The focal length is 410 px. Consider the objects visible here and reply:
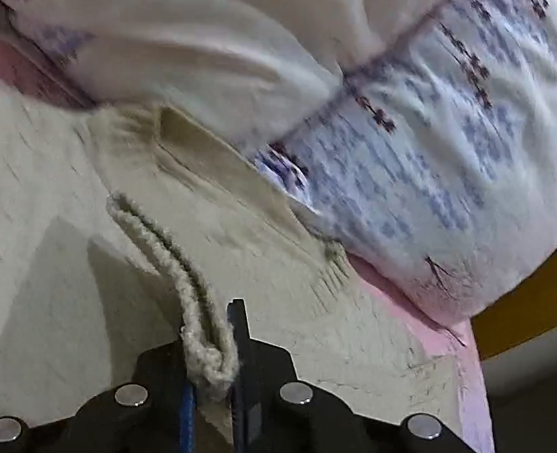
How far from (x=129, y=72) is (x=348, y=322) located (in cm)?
23.1

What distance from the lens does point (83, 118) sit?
175mm

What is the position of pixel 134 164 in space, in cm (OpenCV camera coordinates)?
(-7.0, -3.0, 19.2)

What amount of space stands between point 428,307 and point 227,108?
336mm

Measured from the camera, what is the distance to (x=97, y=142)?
177 millimetres

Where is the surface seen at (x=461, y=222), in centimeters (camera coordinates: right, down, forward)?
(15.8, -0.2, 33.3)

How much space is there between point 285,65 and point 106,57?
3.55 inches

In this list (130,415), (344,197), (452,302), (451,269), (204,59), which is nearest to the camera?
(130,415)

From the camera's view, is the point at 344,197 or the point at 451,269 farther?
the point at 451,269

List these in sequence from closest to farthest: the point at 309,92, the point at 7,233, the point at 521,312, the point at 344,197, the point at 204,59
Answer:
the point at 7,233, the point at 204,59, the point at 309,92, the point at 344,197, the point at 521,312

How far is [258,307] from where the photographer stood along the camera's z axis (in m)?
0.232

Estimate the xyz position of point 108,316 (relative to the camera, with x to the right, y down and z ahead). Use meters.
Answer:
(-0.066, 0.036, 0.151)

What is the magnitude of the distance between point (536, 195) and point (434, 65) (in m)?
0.175

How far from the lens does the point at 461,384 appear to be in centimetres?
50.8

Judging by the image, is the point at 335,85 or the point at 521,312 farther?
the point at 521,312

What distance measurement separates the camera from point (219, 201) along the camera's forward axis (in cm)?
23.8

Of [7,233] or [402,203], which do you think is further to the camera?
[402,203]

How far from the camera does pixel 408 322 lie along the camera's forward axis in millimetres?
414

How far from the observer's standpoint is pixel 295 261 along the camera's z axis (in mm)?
284

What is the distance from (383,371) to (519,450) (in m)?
3.217

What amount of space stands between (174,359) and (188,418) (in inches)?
0.71

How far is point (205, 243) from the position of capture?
216 mm

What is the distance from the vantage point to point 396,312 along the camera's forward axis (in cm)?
39.8
